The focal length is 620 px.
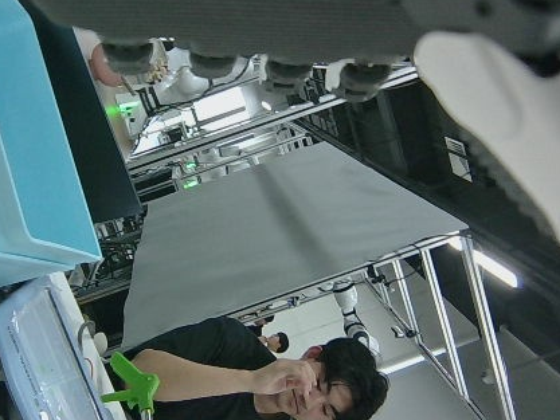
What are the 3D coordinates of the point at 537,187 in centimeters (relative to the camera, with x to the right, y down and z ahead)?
(3.8, -0.3, 9.4)

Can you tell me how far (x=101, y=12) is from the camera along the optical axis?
3.44 inches

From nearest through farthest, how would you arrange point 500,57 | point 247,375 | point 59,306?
point 500,57 < point 59,306 < point 247,375

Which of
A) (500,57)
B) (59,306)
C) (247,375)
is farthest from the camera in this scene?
(247,375)

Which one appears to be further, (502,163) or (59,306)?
(59,306)

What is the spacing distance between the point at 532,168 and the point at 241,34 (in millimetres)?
46

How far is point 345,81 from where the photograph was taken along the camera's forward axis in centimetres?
15.3

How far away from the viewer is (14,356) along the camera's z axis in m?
0.657

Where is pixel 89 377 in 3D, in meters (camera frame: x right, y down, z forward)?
(-0.287, 0.253, 0.917)

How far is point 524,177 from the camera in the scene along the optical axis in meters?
0.095

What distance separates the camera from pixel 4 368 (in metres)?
0.624

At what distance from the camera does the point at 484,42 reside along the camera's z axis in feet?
0.264

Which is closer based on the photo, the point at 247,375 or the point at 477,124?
the point at 477,124

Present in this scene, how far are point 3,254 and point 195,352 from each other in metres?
1.054

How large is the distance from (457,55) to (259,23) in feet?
0.090

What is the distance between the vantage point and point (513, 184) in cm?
9.8

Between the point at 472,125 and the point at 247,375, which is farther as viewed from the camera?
the point at 247,375

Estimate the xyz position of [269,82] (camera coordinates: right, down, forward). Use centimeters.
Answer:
(-0.3, -3.3, 16.2)

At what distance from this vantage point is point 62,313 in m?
0.886

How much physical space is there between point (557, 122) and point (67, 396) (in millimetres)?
805

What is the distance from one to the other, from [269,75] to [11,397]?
1.944 feet

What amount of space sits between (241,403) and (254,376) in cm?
22.8

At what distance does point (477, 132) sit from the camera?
9.2 cm
